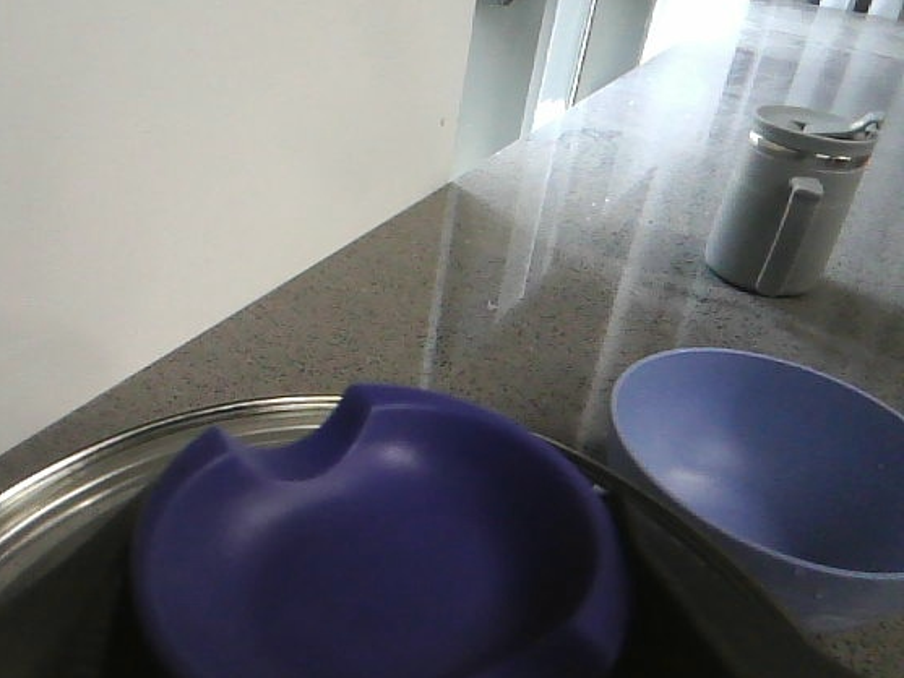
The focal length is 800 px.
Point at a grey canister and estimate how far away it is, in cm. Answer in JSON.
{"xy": [797, 177], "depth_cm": 56.5}
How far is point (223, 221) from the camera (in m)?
0.469
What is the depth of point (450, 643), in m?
0.094
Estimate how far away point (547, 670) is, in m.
0.087
